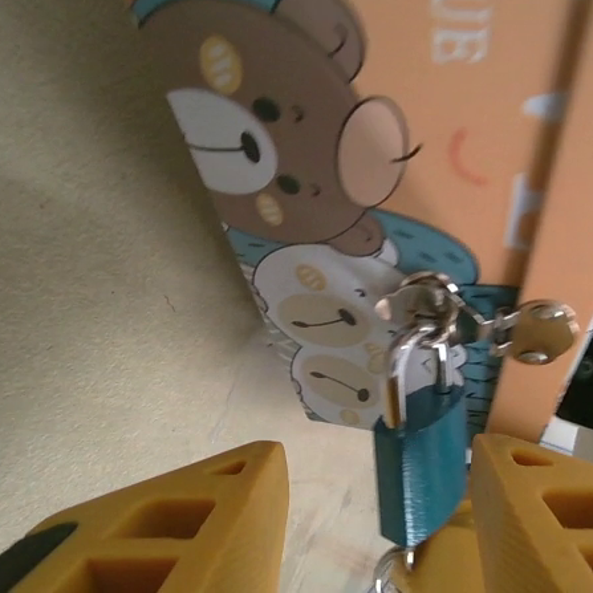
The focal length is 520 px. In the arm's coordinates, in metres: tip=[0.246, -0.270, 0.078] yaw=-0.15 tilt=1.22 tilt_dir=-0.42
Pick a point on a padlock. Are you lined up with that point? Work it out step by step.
Padlock: at (418, 468)
Going straight down, the gripper lands at: (100, 360)
Offset right in the image: about 0.005 m
Offset up in the image: about -0.006 m
Image right, in the arm's axes = (cos(yaw), sin(yaw)) = (cos(-0.15), sin(-0.15)) = (0.989, -0.149)
Image up, in the arm's axes = (-sin(yaw), cos(yaw)) = (0.149, 0.989)
Move = offset right * image right + offset up * image up = 0.005 * (0.989, -0.149) + (-0.006) * (0.149, 0.989) = (0.004, -0.007) m
New position = tip + move = (0.246, -0.270) + (0.004, -0.007) = (0.250, -0.277) m
Distance to move = sqrt(0.004^2 + (-0.007)^2) = 0.008 m
Lined up (within 0.02 m)? 0.008 < 0.02, so yes
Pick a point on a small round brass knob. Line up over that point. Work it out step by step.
Small round brass knob: at (541, 332)
Going straight down, the gripper lands at: (100, 360)
Offset right in the image: about 0.026 m
Offset up in the image: about 0.016 m
Image right, in the arm's axes = (cos(yaw), sin(yaw)) = (cos(-0.15), sin(-0.15)) = (0.989, -0.149)
Image up, in the arm's axes = (-sin(yaw), cos(yaw)) = (0.149, 0.989)
Move = offset right * image right + offset up * image up = 0.026 * (0.989, -0.149) + 0.016 * (0.149, 0.989) = (0.028, 0.012) m
New position = tip + move = (0.246, -0.270) + (0.028, 0.012) = (0.274, -0.258) m
Distance to move = sqrt(0.028^2 + 0.012^2) = 0.030 m
Lined up already (within 0.02 m)? 0.030 >= 0.02, so no
